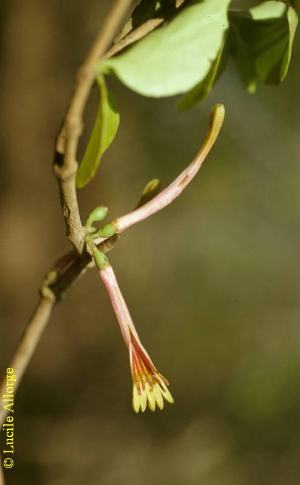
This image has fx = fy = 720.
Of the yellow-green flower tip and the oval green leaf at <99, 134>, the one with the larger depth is the yellow-green flower tip.
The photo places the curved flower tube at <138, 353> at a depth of 18 cm.
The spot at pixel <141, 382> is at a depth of 18 cm.
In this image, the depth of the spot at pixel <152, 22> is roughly 17 cm.
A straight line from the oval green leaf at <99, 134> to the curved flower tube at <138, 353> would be 6 cm long.
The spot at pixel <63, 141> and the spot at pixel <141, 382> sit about 7 cm from each other.
